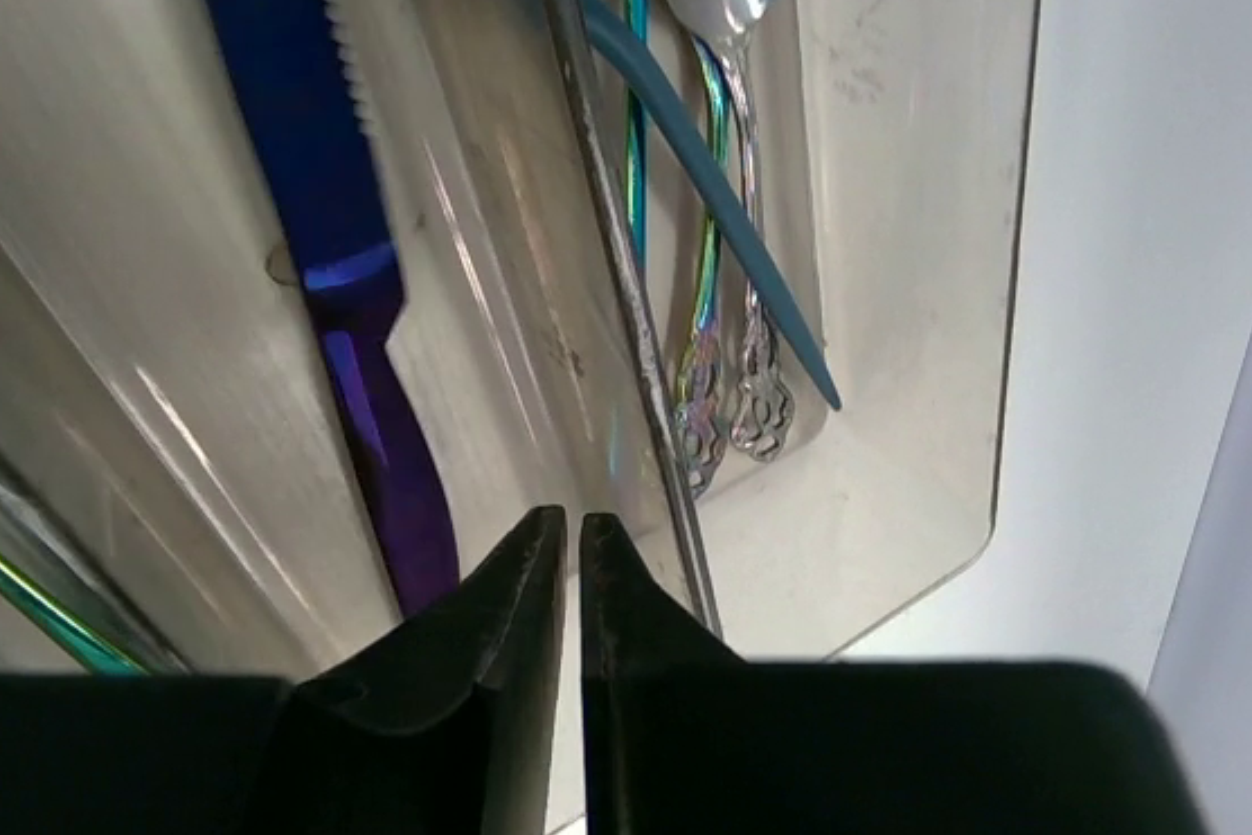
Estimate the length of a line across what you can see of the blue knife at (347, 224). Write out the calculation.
Real span ≈ 1.8 cm
Endpoints: (288, 243), (385, 213)
Span in pixels = sqrt((385 - 288)^2 + (243 - 213)^2) = 102 px
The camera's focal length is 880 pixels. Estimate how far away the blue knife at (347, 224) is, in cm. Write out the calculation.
Depth = focal length * real span / span in pixels = 880 * 1.8 / 102 = 15.5 cm
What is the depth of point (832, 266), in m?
0.222
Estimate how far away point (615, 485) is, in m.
0.217
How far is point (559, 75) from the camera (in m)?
0.156
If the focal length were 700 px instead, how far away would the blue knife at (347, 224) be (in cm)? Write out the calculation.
Depth = focal length * real span / span in pixels = 700 * 1.8 / 102 = 12.4 cm
